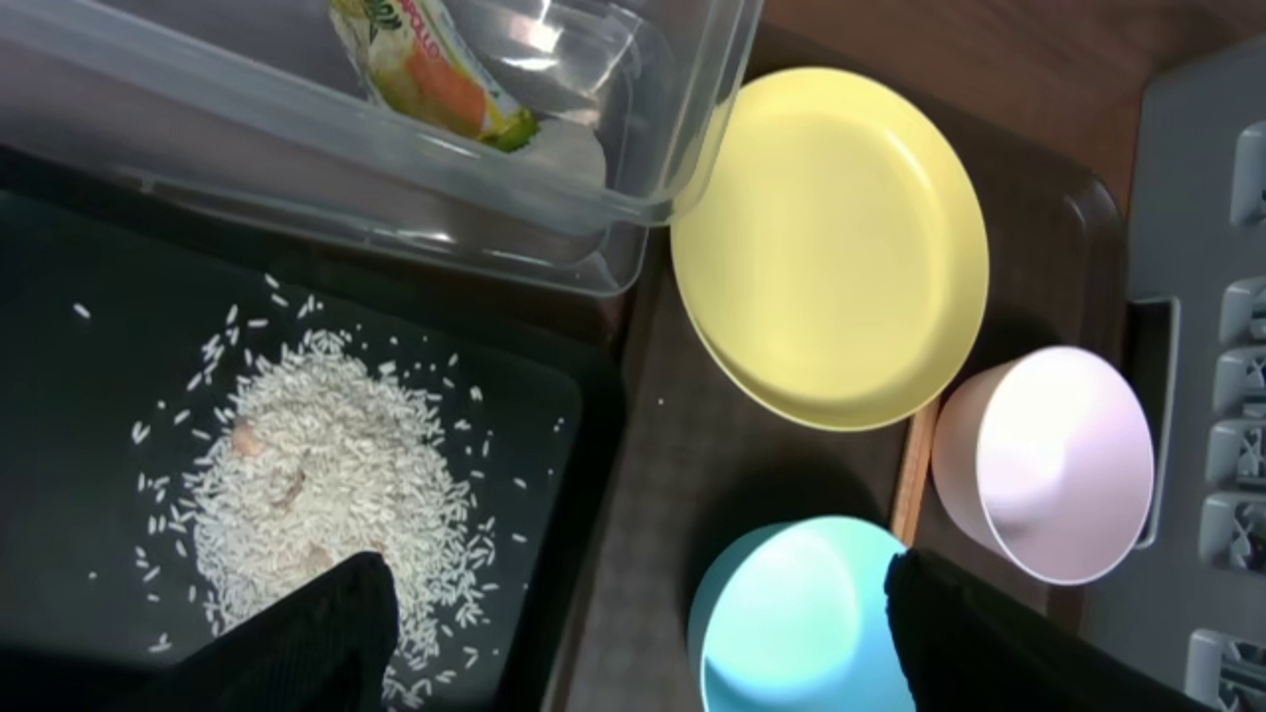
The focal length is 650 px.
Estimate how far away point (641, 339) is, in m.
0.310
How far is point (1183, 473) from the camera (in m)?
0.351
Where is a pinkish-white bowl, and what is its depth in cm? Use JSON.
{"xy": [1043, 471], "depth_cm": 36.7}
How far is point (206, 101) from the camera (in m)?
0.257
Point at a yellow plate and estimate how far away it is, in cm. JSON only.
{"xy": [833, 250], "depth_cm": 34.4}
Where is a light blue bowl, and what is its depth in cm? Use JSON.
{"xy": [794, 653], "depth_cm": 32.1}
